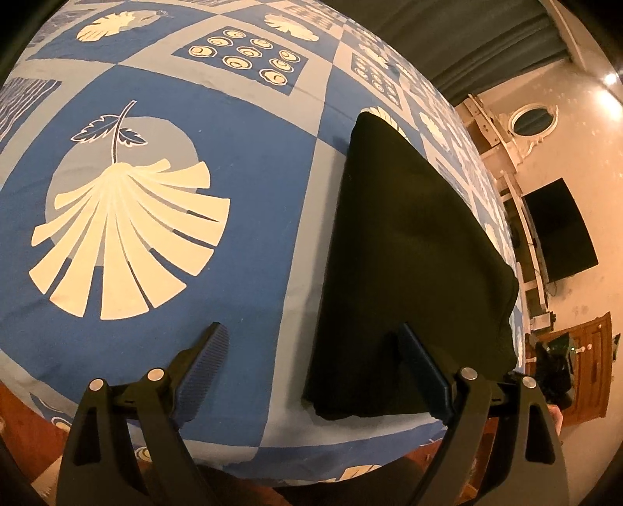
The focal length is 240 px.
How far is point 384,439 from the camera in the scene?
5.72 inches

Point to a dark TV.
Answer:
(561, 230)

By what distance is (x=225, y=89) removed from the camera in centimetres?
16.2

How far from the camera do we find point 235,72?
177 millimetres

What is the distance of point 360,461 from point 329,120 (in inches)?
12.73

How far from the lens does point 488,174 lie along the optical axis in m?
0.912

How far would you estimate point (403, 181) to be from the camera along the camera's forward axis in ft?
0.595

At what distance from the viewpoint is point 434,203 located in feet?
0.617

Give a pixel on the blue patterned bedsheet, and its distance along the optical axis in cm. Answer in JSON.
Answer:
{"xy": [241, 164], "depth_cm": 14.8}

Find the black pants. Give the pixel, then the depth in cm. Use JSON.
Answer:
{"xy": [409, 253], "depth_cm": 16.1}

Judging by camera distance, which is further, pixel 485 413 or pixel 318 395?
pixel 318 395

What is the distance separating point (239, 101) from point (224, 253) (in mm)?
141

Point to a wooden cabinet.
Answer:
[588,358]

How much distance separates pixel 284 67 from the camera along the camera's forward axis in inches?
8.92

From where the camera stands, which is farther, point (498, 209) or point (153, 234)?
point (498, 209)

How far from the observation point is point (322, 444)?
0.392 ft

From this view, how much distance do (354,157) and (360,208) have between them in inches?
2.18

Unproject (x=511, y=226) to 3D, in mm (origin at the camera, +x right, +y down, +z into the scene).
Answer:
(1661, -281, 1449)

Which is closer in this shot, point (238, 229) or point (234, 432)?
point (234, 432)

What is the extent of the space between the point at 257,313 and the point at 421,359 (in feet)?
0.281

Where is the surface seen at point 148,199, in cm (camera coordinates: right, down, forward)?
(-9.1, -3.4, 10.8)
